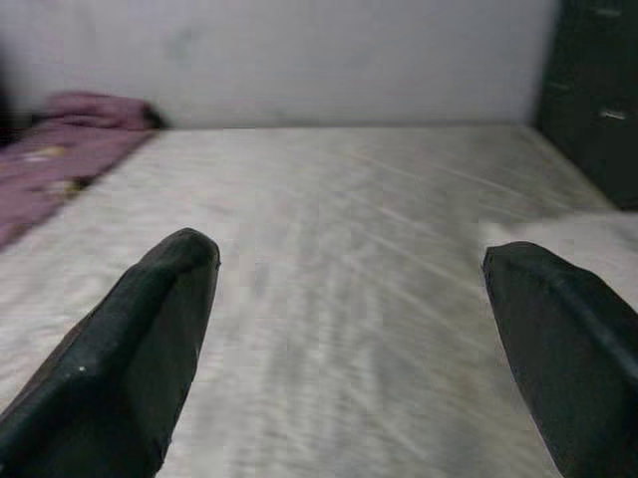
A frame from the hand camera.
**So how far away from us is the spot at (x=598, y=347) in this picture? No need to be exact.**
Around 6 centimetres.

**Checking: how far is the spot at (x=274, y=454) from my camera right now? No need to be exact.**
Looks like 48 centimetres.

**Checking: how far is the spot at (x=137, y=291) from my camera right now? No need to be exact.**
7 centimetres.

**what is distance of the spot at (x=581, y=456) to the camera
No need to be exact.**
7 centimetres from the camera.

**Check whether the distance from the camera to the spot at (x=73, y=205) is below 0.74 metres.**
No

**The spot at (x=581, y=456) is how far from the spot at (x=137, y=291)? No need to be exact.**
Roughly 8 centimetres.

